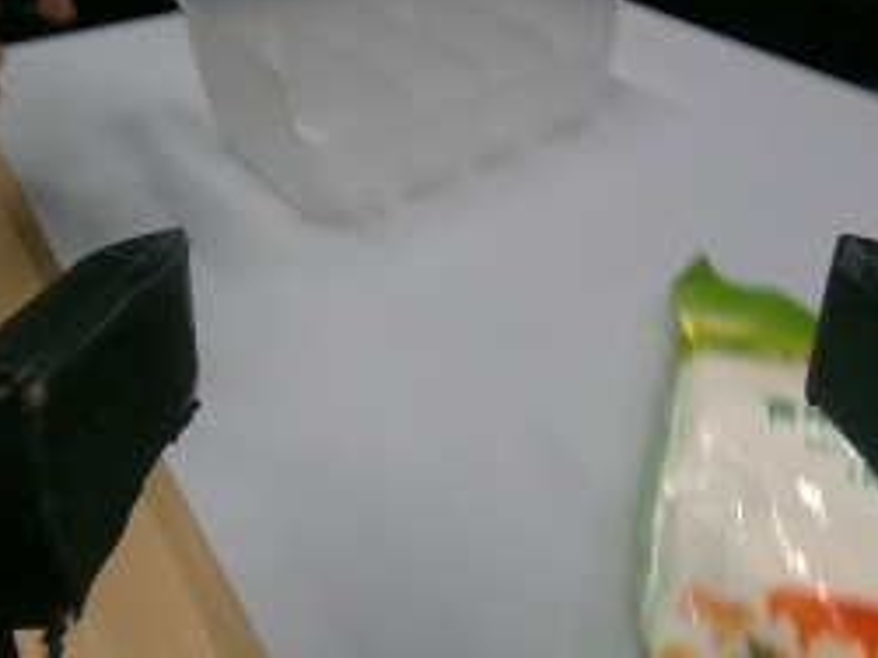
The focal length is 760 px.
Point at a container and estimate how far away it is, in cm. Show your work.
Location: (400, 54)
Endpoints: (211, 111), (614, 21)
Size in pixels = sqrt((614 - 211)**2 + (111 - 21)**2) = 413 px
Actual size ~ 24.6 cm
Distance from the camera = focal length * actual size / size in pixels = 760 * 24.6 / 413 = 45.3 cm
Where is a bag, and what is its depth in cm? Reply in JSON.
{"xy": [774, 502], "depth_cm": 23.5}
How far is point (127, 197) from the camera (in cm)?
40.9
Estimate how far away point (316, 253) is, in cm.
37.1
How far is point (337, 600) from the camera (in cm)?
23.3
